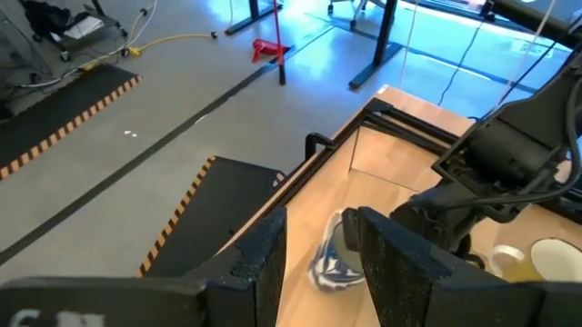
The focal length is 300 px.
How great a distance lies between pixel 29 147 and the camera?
6.059 feet

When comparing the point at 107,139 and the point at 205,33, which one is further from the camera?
the point at 205,33

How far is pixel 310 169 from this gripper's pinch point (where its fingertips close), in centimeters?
58.3

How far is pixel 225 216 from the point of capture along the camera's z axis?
153.9cm

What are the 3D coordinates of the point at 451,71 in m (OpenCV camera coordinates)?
(1.253, -0.757, 2.320)

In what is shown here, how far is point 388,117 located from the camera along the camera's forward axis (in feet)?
2.626

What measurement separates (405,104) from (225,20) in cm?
257.8

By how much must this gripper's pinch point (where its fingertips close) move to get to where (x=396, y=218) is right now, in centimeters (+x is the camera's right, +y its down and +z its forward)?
(9.1, 3.2, 18.1)

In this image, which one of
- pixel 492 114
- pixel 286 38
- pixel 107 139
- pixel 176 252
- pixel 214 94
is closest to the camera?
pixel 492 114

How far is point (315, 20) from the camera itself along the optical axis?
2909 mm

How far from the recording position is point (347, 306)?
1.559 ft

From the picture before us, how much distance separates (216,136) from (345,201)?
146.1 cm

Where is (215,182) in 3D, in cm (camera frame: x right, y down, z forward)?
(-45.0, 8.9, 168.5)

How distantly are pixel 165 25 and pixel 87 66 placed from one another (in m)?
0.826

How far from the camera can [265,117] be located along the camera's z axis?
204.5 cm

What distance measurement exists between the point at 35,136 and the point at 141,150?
2.400 ft

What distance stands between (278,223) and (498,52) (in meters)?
3.127

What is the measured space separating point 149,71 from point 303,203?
225.4cm

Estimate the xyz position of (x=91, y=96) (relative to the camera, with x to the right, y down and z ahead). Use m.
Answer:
(-1.489, -0.514, 2.144)

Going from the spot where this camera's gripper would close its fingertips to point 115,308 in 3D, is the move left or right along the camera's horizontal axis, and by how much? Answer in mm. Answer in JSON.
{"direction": "left", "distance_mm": 32}

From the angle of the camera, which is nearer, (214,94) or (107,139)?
(107,139)

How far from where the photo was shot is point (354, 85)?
2.223 metres

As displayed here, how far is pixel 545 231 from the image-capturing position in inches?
23.60

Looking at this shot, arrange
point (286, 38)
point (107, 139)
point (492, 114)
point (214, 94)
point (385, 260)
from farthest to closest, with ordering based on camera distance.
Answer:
point (286, 38)
point (214, 94)
point (107, 139)
point (492, 114)
point (385, 260)

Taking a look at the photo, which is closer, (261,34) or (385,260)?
(385,260)

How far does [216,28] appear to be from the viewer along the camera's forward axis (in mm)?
2767

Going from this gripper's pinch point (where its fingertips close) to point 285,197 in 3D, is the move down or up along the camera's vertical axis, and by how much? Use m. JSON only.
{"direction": "down", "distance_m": 0.048}
